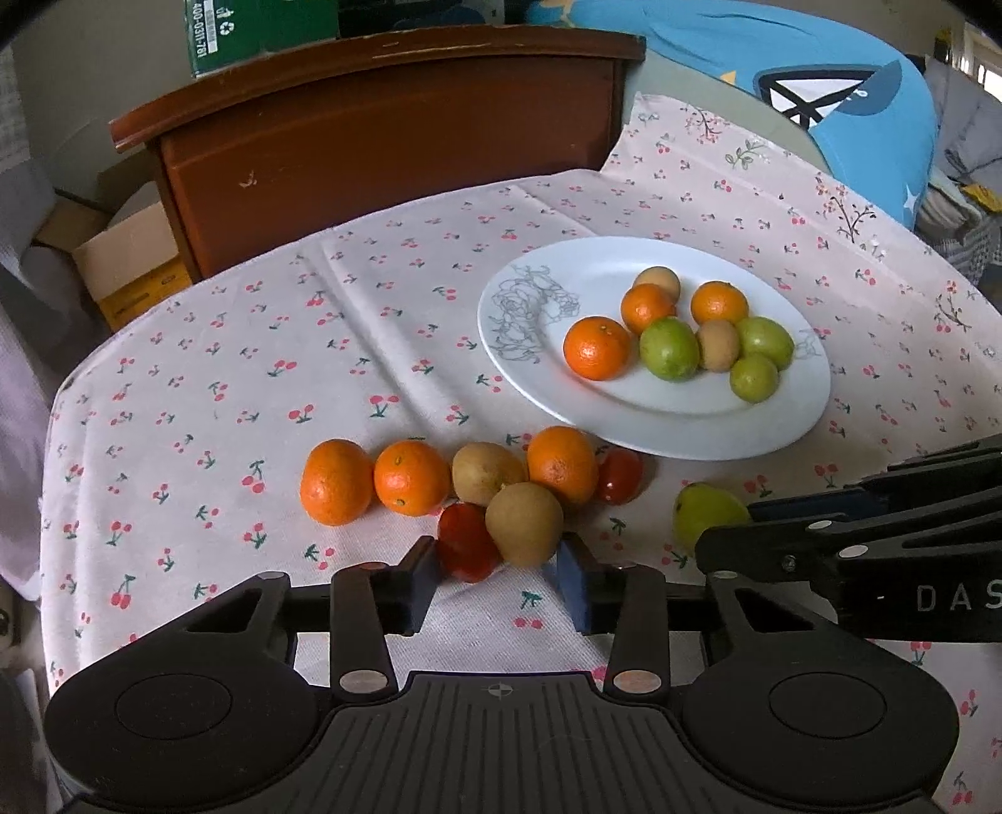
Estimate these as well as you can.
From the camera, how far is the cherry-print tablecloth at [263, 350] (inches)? About 9.9 in from the camera.
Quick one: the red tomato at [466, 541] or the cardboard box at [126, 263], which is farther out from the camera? The cardboard box sits farther back.
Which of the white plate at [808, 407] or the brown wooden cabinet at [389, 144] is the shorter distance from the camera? The white plate is in front.
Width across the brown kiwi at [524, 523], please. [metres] It measures about 0.025 m.
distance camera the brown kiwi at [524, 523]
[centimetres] Looks like 14.5 cm.
